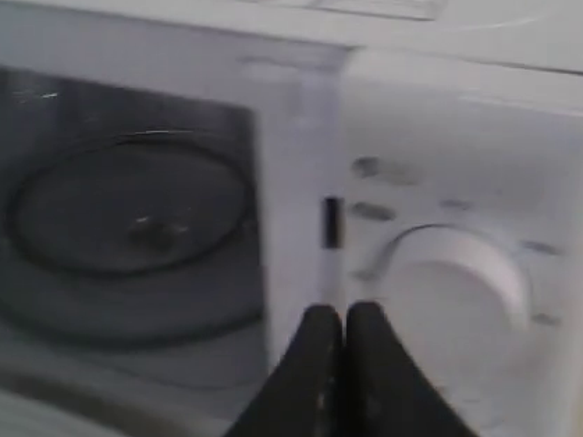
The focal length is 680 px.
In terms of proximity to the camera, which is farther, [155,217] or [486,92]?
[155,217]

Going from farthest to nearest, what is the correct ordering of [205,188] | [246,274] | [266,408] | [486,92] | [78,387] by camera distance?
1. [205,188]
2. [246,274]
3. [78,387]
4. [486,92]
5. [266,408]

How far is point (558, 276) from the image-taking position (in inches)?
8.17

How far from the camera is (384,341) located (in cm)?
10.1

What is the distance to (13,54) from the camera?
261 millimetres

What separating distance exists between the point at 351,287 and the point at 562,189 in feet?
0.262

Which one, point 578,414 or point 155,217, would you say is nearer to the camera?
point 578,414

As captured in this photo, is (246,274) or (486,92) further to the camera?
(246,274)

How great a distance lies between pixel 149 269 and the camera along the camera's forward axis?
47.9cm

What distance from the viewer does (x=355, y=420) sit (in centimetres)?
9.5

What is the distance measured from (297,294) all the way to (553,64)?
0.388 ft

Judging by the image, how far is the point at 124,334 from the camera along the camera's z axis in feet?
1.371

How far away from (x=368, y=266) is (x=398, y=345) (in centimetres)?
13.1

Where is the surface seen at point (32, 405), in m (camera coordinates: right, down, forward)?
(-0.128, 0.092, 0.364)

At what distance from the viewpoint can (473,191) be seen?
0.665ft

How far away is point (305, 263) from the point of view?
242 mm

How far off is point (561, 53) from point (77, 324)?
0.318 m

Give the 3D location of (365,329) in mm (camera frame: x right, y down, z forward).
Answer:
(11, 17, 105)

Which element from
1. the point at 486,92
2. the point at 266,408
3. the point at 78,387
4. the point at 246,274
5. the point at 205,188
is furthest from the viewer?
the point at 205,188

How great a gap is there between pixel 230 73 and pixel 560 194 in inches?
4.25

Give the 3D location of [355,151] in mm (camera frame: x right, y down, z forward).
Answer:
(20, -21, 211)

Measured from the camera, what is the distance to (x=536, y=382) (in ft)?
0.755

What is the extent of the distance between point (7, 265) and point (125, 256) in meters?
0.074
